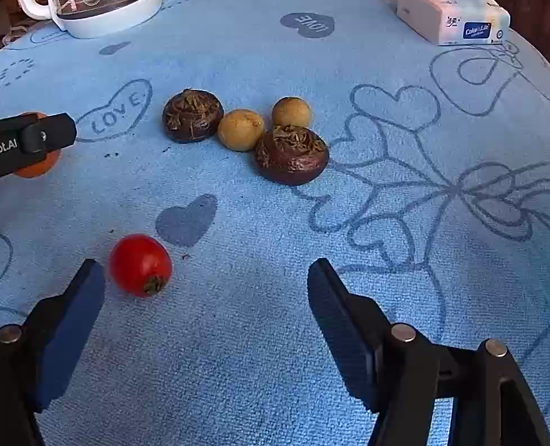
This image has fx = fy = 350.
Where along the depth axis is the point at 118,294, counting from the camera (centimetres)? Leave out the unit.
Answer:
15.3
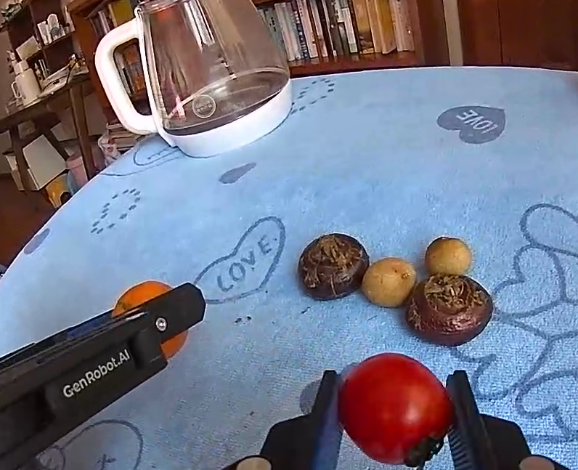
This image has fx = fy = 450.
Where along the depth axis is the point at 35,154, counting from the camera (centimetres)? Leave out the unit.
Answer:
278.3
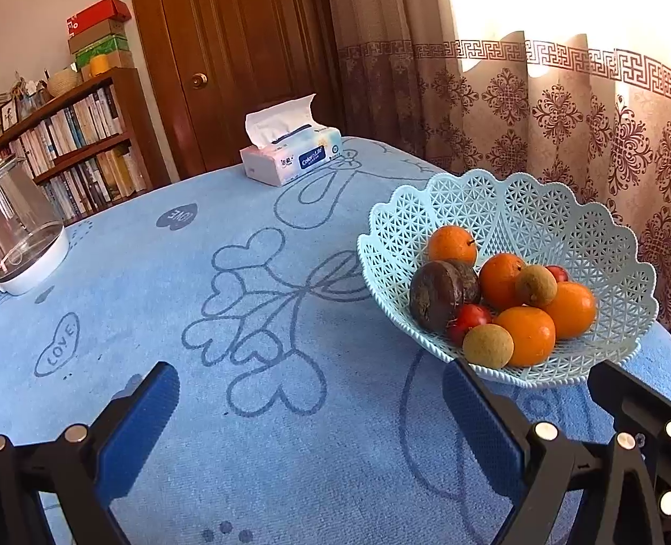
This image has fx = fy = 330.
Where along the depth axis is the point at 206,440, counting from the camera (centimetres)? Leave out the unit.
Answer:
16.4
